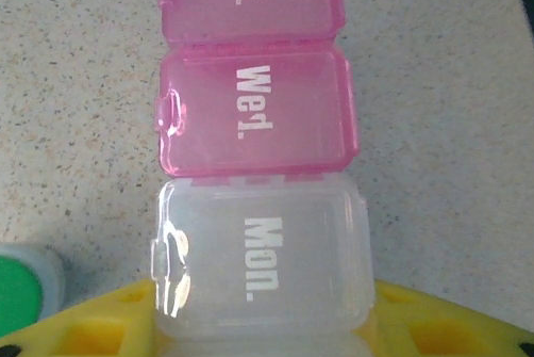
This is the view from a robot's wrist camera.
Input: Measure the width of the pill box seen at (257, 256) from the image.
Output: roughly 2.8 cm
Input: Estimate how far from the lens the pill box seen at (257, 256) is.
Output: roughly 7.6 cm
